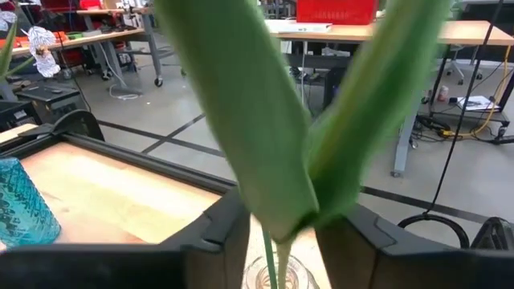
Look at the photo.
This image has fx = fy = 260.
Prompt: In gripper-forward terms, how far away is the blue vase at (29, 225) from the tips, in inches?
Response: 6 in

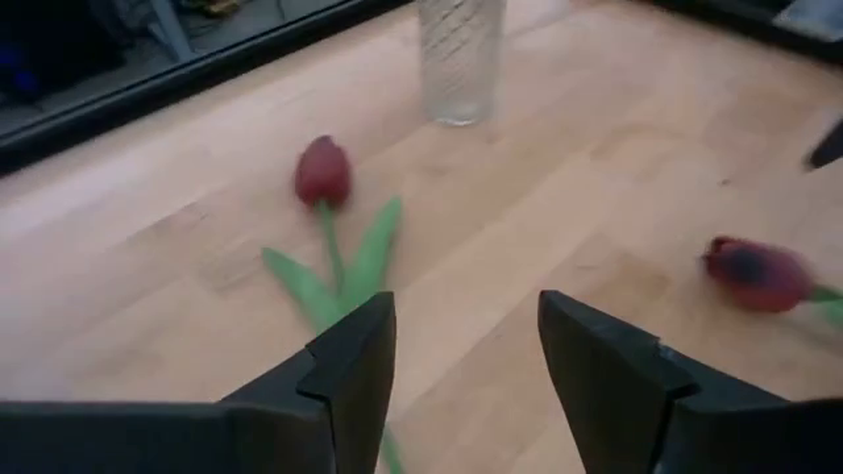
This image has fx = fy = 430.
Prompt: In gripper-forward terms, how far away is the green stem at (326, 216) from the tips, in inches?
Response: 6 in

